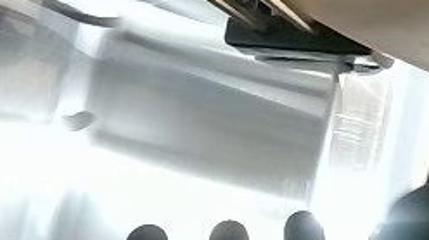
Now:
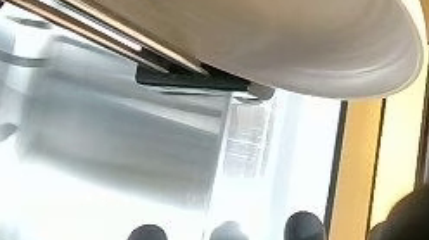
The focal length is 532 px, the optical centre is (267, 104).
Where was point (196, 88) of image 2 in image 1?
[301, 52]
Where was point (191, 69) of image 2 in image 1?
[298, 26]
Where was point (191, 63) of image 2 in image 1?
[299, 17]
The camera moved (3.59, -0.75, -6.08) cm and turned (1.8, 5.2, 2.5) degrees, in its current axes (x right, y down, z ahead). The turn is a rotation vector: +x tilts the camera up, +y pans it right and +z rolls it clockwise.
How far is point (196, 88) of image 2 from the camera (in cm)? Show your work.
Same point in image 1: (301, 52)
Lens distortion: small
Without the rotation = (301, 52) rotated by (-1.8, -5.2, -2.5) degrees = (251, 69)
Disparity in x = 251 - 196 = 55 px
Pixels from centre = 251 - 267 = -16 px
Depth = (focal length * move right - pixels from centre * move ahead) / disparity = (532 * 3.59 - (-16) * (-6.08)) / 55 = (1909.88 - 97.28) / 55 = 1812.6 / 55 = 33.0 cm
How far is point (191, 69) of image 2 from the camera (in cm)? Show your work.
Same point in image 1: (298, 26)
Lens distortion: small
Without the rotation = (298, 26) rotated by (-1.8, -5.2, -2.5) degrees = (247, 43)
Disparity in x = 247 - 191 = 56 px
Pixels from centre = 247 - 267 = -20 px
Depth = (focal length * move right - pixels from centre * move ahead) / disparity = (532 * 3.59 - (-20) * (-6.08)) / 56 = (1909.88 - 121.6) / 56 = 1788.28 / 56 = 31.9 cm
